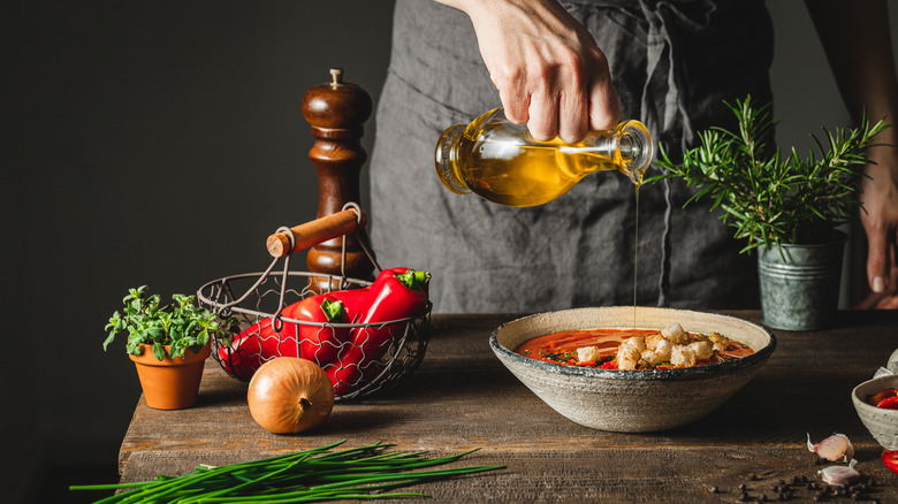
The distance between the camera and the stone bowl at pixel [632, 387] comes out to 889 millimeters.
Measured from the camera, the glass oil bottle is 1069 millimeters away.
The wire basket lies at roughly 1000 millimeters from the camera.
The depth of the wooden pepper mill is 1182 millimeters.
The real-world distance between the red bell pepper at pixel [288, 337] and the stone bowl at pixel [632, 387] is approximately 280 millimeters.
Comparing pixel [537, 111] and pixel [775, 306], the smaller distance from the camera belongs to pixel [537, 111].
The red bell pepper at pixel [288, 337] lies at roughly 1010 millimeters from the camera.
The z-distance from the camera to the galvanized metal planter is 1178 millimeters.
